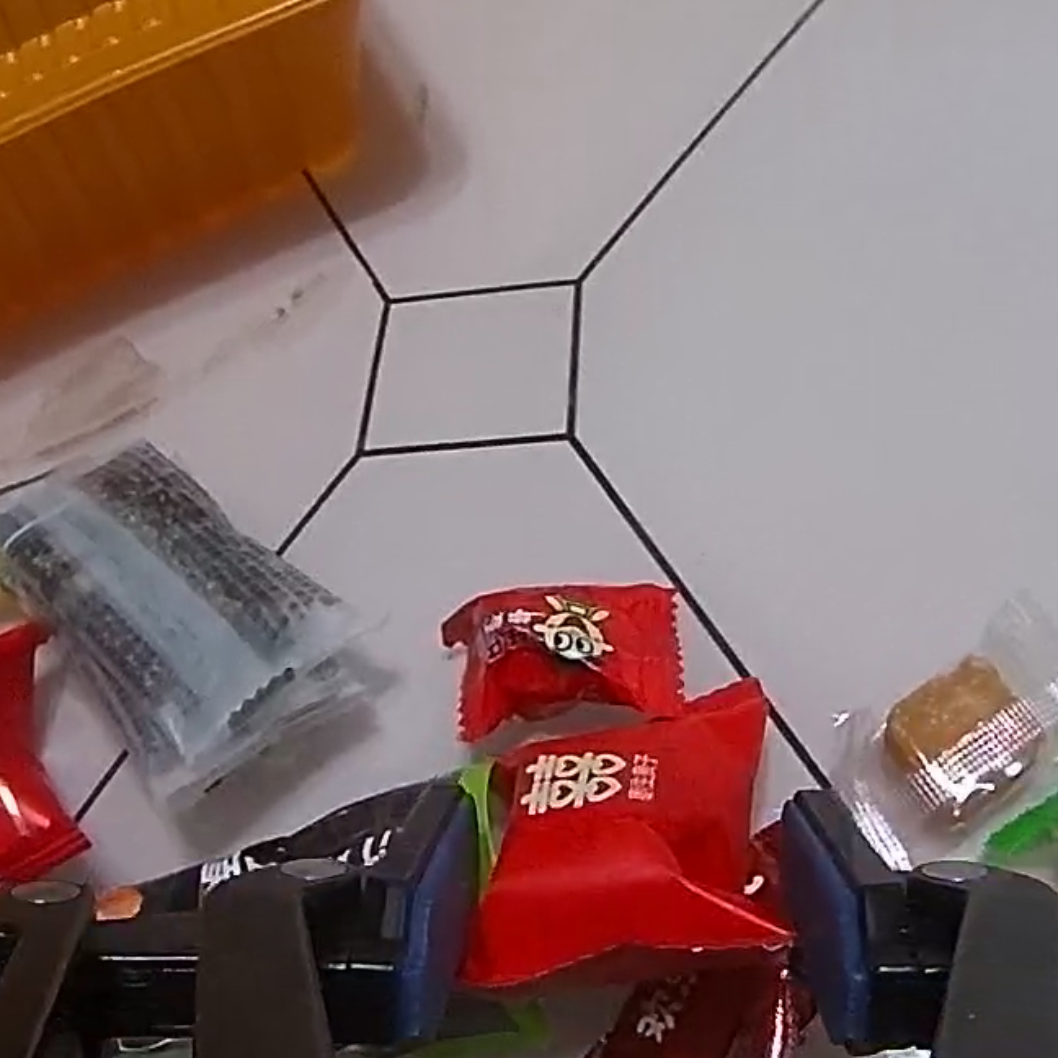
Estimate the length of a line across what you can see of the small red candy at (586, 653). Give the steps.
Real span ≈ 3.6 cm
Edges: (465, 669), (679, 642)
Apparent span = √((679 - 465)² + (669 - 642)²) = 216 px
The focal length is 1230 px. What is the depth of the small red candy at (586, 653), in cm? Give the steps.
Depth = focal length · real span / apparent span = 1230 · 3.6 / 216 = 20.5 cm
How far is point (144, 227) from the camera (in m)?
0.297
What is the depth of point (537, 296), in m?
0.273
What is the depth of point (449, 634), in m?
0.214
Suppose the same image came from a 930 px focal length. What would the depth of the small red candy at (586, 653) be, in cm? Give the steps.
Depth = focal length · real span / apparent span = 930 · 3.6 / 216 = 15.5 cm
